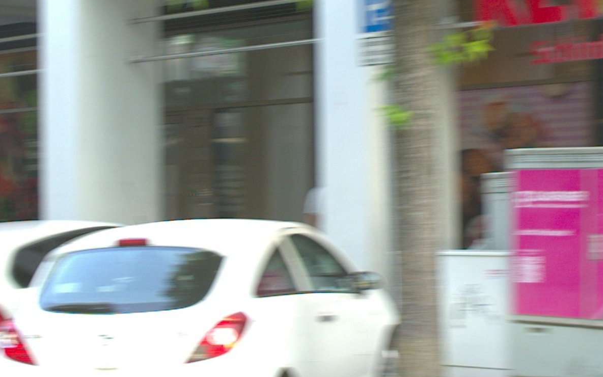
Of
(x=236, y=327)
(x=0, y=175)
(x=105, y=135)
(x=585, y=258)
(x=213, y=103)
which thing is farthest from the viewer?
(x=0, y=175)

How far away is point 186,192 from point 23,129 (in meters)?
3.91

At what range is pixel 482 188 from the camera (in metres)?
18.3

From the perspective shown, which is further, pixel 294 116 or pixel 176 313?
pixel 294 116

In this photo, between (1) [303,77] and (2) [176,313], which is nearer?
(2) [176,313]

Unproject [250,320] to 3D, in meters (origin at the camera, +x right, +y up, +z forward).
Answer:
(-0.28, -0.72, 9.62)

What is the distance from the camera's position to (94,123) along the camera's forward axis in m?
17.1

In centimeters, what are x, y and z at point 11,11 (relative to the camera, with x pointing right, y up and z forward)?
(-354, 214, 2127)

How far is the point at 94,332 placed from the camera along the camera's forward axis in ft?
31.7

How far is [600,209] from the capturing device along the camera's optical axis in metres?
11.8

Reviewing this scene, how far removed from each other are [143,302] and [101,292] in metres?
1.04

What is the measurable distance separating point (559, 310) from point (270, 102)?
12376mm

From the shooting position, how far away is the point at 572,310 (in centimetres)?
1194

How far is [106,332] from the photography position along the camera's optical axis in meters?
9.65

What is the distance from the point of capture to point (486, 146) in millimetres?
18189

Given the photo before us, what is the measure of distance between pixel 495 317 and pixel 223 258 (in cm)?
333

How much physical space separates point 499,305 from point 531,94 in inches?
224

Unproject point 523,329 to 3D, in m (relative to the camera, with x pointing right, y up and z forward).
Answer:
(1.57, -0.99, 12.35)

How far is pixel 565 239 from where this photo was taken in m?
12.0

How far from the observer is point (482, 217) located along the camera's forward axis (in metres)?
18.3

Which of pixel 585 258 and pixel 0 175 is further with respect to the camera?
pixel 0 175

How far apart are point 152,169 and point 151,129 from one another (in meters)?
0.40

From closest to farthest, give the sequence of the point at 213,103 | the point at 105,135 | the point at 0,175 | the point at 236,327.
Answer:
the point at 236,327 < the point at 105,135 < the point at 213,103 < the point at 0,175
